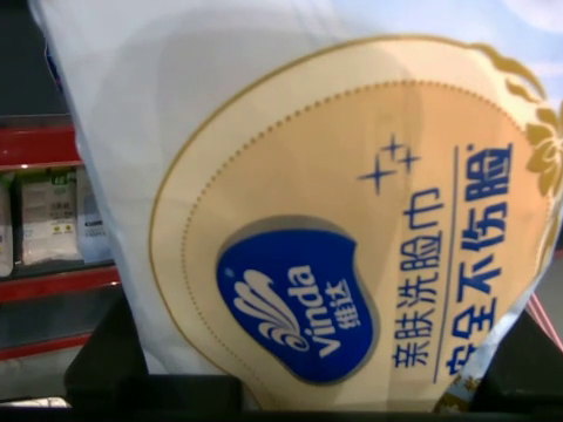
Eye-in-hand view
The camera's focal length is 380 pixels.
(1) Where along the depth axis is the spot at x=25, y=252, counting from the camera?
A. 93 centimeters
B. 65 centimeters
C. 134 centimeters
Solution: B
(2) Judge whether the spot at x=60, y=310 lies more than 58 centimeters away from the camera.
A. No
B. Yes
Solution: B
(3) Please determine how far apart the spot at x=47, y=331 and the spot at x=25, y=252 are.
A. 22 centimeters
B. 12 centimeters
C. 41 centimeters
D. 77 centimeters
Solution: C
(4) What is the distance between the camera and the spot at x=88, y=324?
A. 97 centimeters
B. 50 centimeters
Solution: A
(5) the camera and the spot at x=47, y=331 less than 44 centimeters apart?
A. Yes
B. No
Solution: B
